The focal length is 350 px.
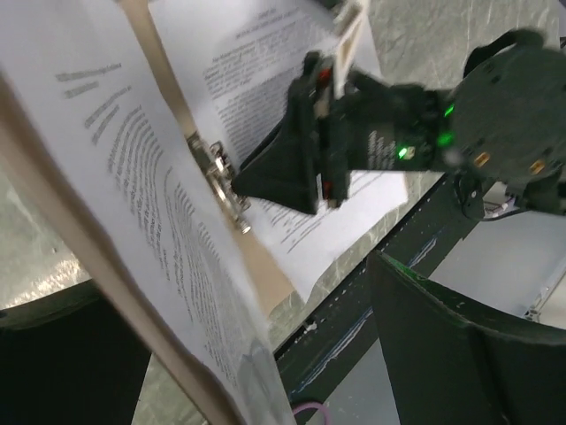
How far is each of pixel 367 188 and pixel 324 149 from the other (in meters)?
0.19

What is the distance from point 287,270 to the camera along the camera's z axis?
0.38 m

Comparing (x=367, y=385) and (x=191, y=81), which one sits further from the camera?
(x=367, y=385)

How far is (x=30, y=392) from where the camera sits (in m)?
0.07

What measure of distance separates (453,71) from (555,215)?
1.002 ft

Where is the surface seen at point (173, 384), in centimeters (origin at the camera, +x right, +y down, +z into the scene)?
(-10.7, 16.8, 33.9)

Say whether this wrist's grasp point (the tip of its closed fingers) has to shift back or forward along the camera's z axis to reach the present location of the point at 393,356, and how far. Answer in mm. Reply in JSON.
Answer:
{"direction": "back", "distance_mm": 36}

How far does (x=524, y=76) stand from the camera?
140 millimetres

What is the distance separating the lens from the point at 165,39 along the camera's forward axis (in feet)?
0.86

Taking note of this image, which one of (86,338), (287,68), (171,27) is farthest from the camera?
(287,68)

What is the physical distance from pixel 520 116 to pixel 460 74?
374mm

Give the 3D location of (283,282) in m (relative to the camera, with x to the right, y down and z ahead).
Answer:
(0.002, 0.074, 0.379)

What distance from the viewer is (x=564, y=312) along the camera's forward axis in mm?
875

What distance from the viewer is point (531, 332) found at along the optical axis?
63 mm

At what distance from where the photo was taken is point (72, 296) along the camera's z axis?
0.294ft

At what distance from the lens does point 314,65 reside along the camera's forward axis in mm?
241

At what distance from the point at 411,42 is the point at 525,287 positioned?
63.8cm

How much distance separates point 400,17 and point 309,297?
1.090 feet

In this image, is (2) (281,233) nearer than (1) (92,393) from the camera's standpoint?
No

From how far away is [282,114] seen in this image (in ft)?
1.08

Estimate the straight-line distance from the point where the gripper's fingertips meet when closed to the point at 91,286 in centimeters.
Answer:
7.1

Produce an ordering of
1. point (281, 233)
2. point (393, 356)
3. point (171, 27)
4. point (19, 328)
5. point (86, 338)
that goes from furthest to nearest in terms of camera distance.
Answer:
point (281, 233) > point (171, 27) > point (393, 356) > point (86, 338) > point (19, 328)

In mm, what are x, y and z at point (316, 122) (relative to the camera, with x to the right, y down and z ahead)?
(22, -58, 217)

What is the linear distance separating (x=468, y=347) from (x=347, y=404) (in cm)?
50.1

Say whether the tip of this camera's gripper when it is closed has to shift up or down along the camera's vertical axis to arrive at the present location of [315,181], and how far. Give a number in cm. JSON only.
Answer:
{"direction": "up", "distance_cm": 4.1}

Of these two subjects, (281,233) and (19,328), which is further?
(281,233)

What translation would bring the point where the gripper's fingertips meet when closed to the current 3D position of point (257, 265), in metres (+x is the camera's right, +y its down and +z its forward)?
(-0.019, 0.034, 0.205)
